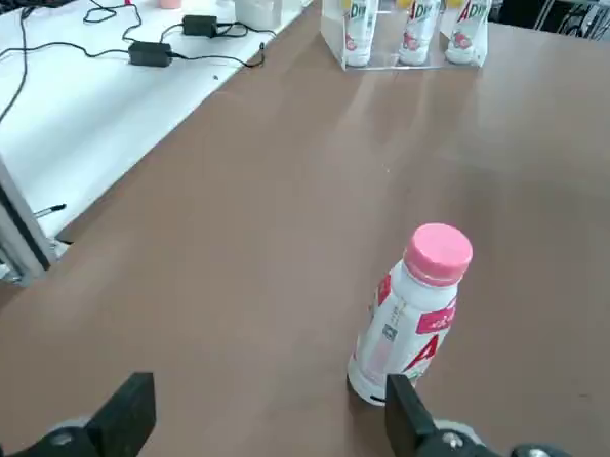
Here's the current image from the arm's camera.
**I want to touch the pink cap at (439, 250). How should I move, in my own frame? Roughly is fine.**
10cm right, 4cm up, 10cm forward

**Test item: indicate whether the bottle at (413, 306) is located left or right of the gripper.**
Right

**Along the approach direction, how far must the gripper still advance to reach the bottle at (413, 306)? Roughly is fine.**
12cm

